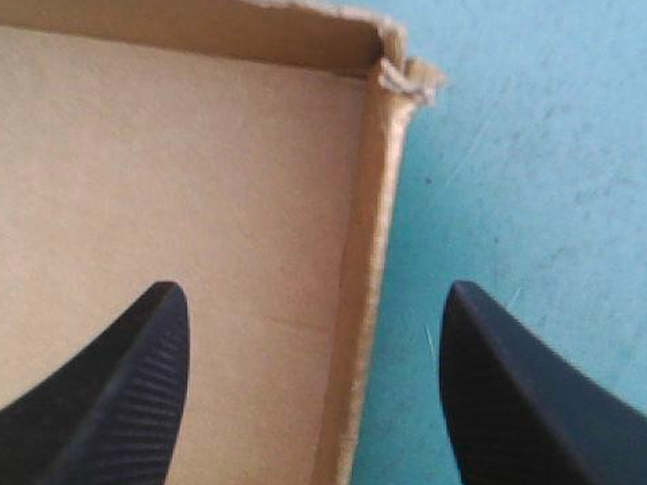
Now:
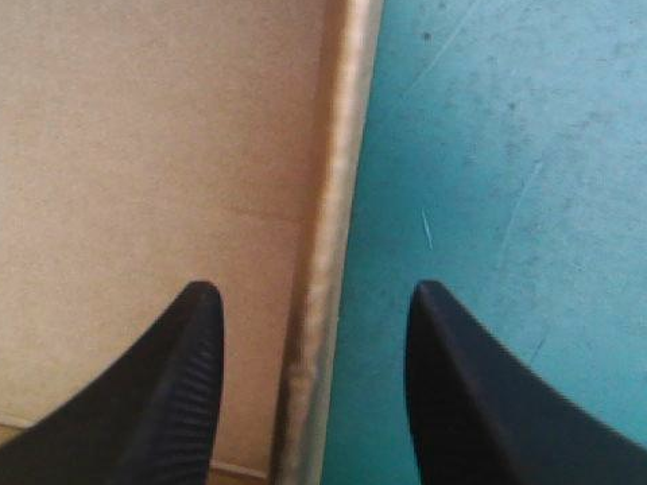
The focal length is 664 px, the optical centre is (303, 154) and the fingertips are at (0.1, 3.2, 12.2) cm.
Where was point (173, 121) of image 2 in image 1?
[225, 244]
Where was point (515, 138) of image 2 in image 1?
[500, 266]
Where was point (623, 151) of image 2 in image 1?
[585, 280]
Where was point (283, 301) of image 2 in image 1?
[313, 398]
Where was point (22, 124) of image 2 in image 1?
[102, 243]
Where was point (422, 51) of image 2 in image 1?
[425, 193]
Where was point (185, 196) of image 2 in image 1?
[232, 305]
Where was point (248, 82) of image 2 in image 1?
[287, 214]
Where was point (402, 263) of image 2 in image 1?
[409, 368]
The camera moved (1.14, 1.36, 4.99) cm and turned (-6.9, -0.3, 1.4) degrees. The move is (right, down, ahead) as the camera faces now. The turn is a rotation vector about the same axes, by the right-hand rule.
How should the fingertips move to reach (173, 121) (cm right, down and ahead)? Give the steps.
In image 1: (225, 244)
Lens distortion: small
With the camera's turn undone = (225, 244) rotated by (6.9, 0.3, -1.4) degrees = (230, 165)
Shift in x = 230 - 173 = 57 px
Pixels from centre = 230 - 303 = -73 px
Depth = (focal length * move right - pixels from centre * move ahead) / shift = (664 * 1.14 - (-73) * 4.99) / 57 = (756.96 - (-364.27)) / 57 = 1121.23 / 57 = 19.7 cm
Right of the camera = (x - centre x) * depth / focal length = (173 - 303) * 19.7 / 664 = -3.9 cm
Down from the camera = (y - centre y) * depth / focal length = (121 - 154) * 19.7 / 664 = -1.0 cm
From the fingertips = (right, down, depth) - fingertips = (-3.9, -1.0, 19.7) - (0.1, 3.2, 12.2) = (-4.0, -4.2, 7.5) cm
Between the fingers? no
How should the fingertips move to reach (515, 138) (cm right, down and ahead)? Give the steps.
In image 1: (500, 266)
Lens distortion: small
With the camera's turn undone = (500, 266) rotated by (6.9, 0.3, -1.4) degrees = (503, 180)
Shift in y = 180 - 138 = 42 px
Pixels from centre = 180 - 154 = 26 px
Depth = (focal length * move down - pixels from centre * move ahead) / shift = (664 * 1.36 - 26 * 4.99) / 42 = (903.04 - 129.74) / 42 = 773.3 / 42 = 18.4 cm
Right of the camera = (x - centre x) * depth / focal length = (515 - 303) * 18.4 / 664 = 5.9 cm
Down from the camera = (y - centre y) * depth / focal length = (138 - 154) * 18.4 / 664 = -0.4 cm
From the fingertips = (right, down, depth) - fingertips = (5.9, -0.4, 18.4) - (0.1, 3.2, 12.2) = (5.8, -3.6, 6.2) cm
Between the fingers? no
